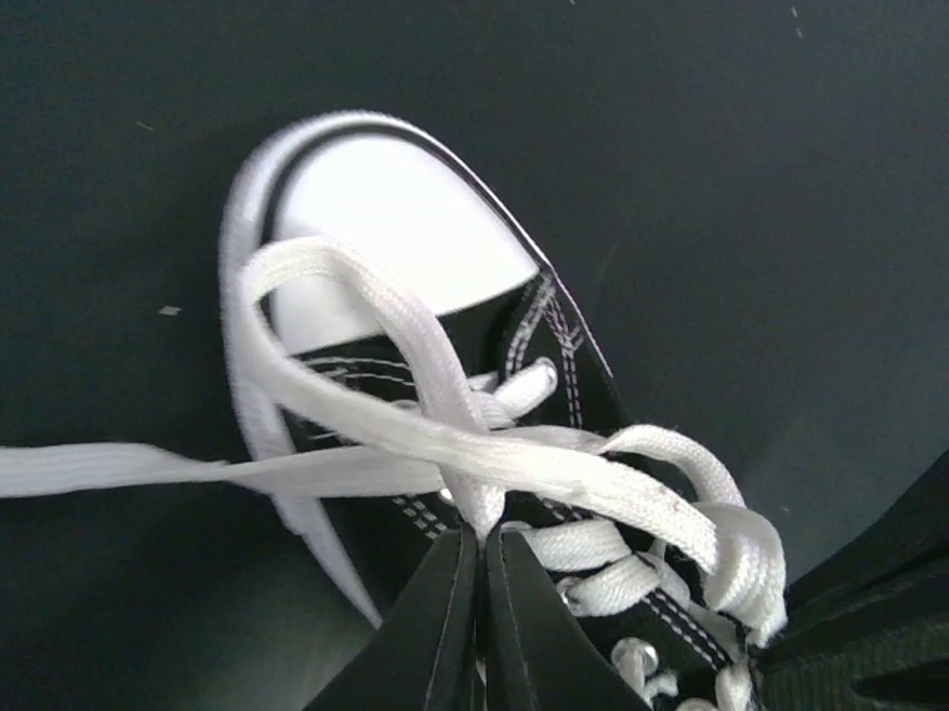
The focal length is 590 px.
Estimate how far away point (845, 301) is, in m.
0.26
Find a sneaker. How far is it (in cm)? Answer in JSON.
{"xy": [412, 354], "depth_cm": 11.0}
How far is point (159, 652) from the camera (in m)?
0.12
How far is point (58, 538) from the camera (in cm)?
11.6
